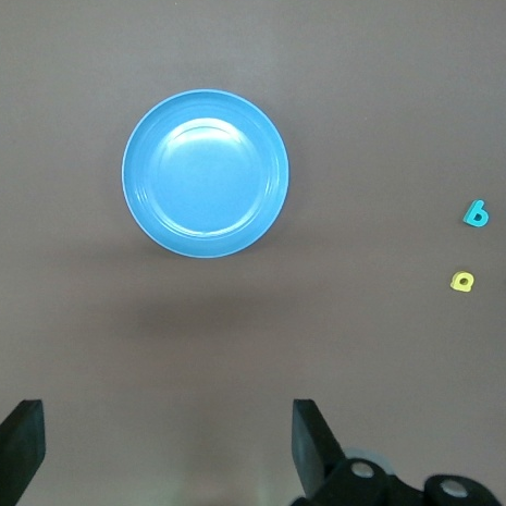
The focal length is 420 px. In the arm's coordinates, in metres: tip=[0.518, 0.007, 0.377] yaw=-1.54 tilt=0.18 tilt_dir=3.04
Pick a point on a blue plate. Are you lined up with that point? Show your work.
Blue plate: pixel (206, 168)
Where the gripper would land: (194, 220)
Gap right in the picture ≈ 0.016 m
Gap up in the picture ≈ 0.064 m
Picture right, in the arm's axes = (cos(yaw), sin(yaw)) = (cos(-1.54), sin(-1.54)) = (0.031, -1.000)
Picture up, in the arm's axes = (-sin(yaw), cos(yaw)) = (1.000, 0.031)
Move = gap right * picture right + gap up * picture up = 0.016 * (0.031, -1.000) + 0.064 * (1.000, 0.031) = (0.064, -0.014) m
New position = tip + move = (0.518, 0.007) + (0.064, -0.014) = (0.582, -0.007) m
Distance to move = sqrt(0.064^2 + (-0.014)^2) = 0.066 m
Lined up (within 0.02 m)? 0.066 >= 0.02, so no
